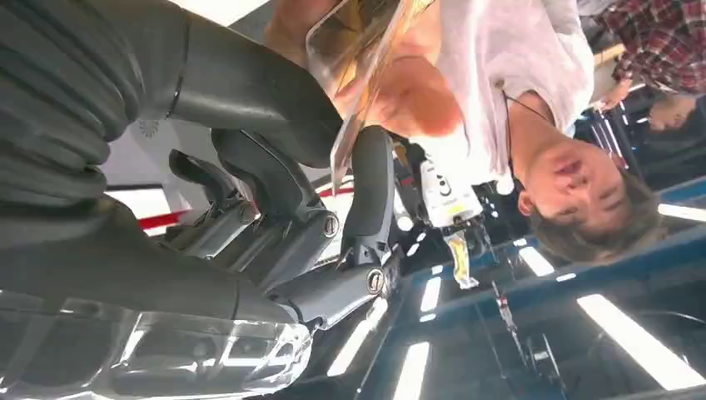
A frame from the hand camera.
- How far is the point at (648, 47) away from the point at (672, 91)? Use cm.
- approx. 28 cm
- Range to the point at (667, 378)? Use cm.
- approx. 200 cm
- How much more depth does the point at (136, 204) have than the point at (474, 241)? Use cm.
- approx. 122 cm
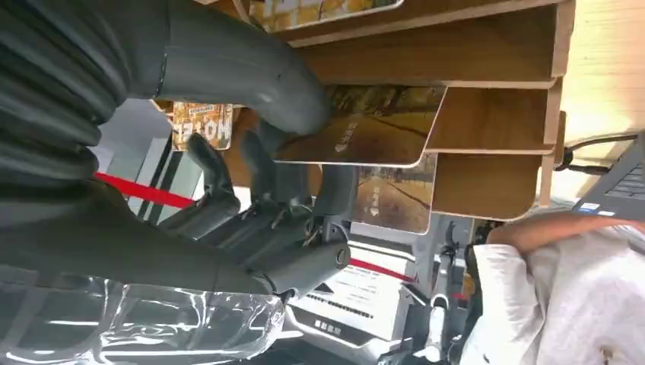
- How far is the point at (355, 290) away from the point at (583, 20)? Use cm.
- approx. 636 cm
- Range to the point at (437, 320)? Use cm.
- approx. 190 cm
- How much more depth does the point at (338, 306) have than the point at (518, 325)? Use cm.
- approx. 562 cm
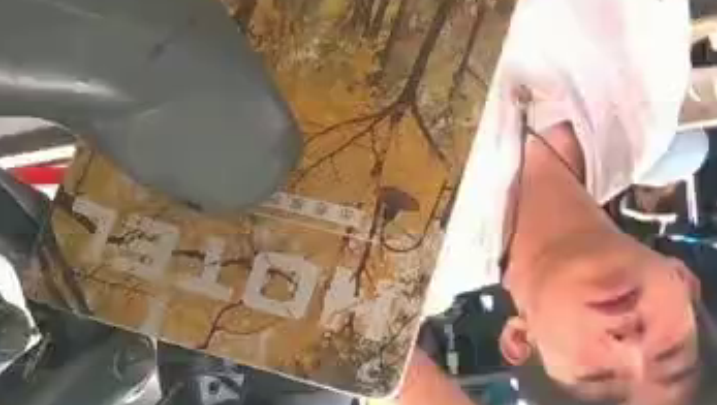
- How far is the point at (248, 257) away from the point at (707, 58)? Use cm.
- approx. 274 cm
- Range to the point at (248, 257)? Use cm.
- approx. 12 cm
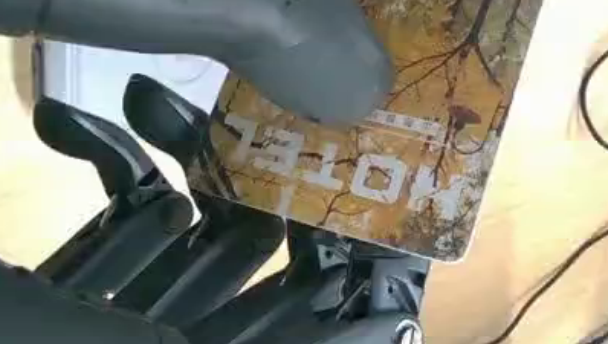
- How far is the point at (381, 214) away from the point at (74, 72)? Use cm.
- approx. 18 cm
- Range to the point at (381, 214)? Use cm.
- approx. 12 cm
